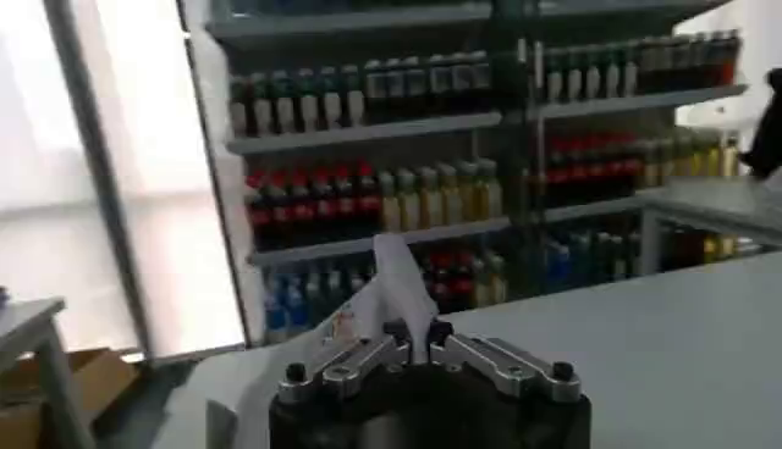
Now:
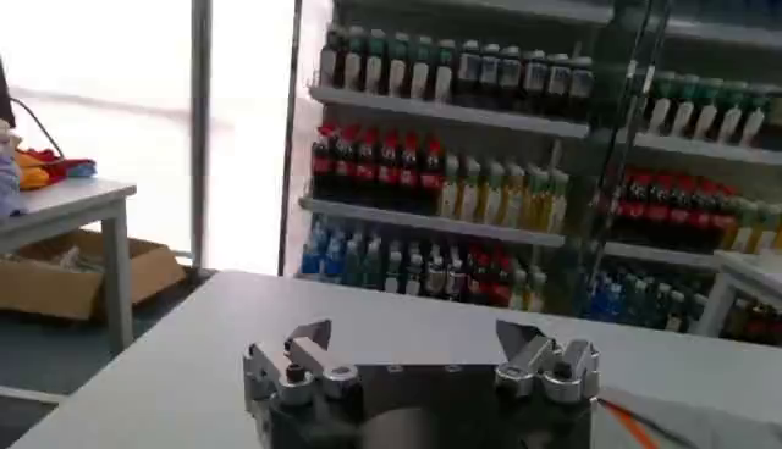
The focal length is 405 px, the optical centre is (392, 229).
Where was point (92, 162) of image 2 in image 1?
[3, 289]
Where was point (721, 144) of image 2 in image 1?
[611, 99]
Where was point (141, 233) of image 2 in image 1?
[77, 344]
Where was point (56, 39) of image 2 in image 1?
out of view
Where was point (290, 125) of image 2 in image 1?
[216, 185]
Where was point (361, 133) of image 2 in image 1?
[289, 175]
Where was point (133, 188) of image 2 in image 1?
[61, 303]
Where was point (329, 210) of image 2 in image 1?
[277, 260]
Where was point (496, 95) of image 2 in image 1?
[409, 105]
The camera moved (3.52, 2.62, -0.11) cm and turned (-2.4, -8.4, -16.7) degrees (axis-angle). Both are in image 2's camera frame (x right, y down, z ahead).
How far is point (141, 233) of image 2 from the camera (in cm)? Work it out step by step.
In image 1: (77, 344)
Lens distortion: small
With the camera's turn undone = (77, 344) rotated by (2.4, 8.4, 16.7) degrees = (149, 239)
Shift in x = 149 - 141 = 8 px, too small to triangulate
Depth ~ 214.2 cm
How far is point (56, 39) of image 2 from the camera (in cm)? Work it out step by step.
In image 1: out of view, so can't triangulate
Depth ~ 191.1 cm
